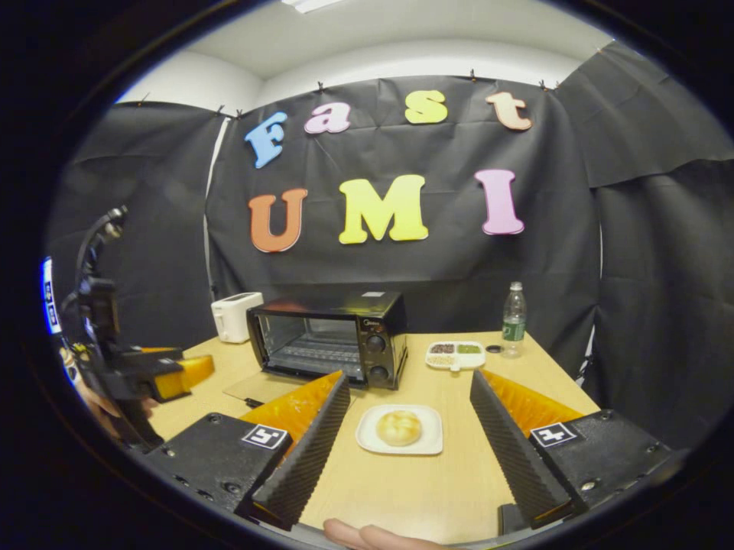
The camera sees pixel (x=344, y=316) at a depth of 0.471 meters.
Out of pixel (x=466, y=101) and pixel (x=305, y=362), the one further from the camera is pixel (x=466, y=101).
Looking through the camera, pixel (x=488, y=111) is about 0.761 meters away.
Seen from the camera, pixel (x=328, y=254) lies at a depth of 1.006 meters.
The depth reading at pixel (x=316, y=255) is 1.019 meters.
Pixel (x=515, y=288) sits 0.527 meters from the camera.
